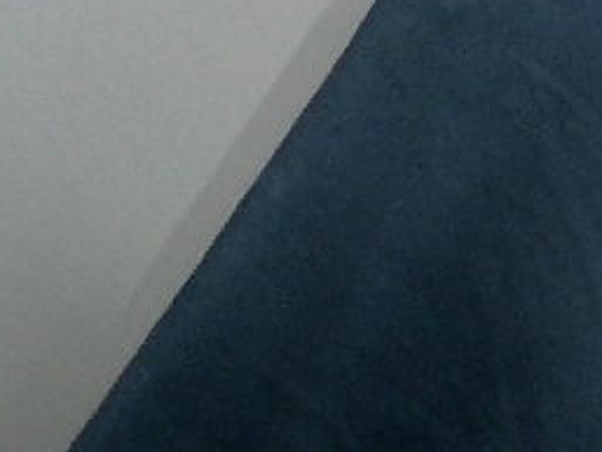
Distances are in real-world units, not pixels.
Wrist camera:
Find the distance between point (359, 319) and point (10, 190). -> Straight line: 8.2 centimeters.
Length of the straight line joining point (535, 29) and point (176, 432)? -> Roughly 13.6 centimeters.
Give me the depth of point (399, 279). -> 25.3 centimeters or so.
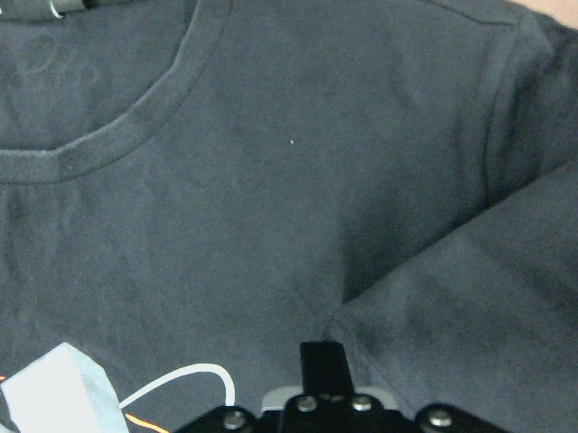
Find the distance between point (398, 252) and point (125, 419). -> Straight line: 15.7 centimeters.
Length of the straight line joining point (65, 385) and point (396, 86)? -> Roughly 20.7 centimeters.
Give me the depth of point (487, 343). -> 17.3 centimeters or so.
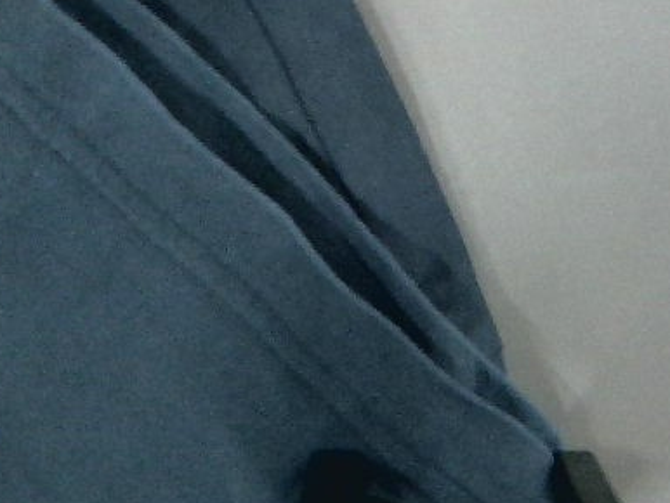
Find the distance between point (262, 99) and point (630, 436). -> Straight line: 9.3 centimeters.
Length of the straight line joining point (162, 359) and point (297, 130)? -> Roughly 5.3 centimeters.
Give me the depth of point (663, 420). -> 14.2 centimeters or so.
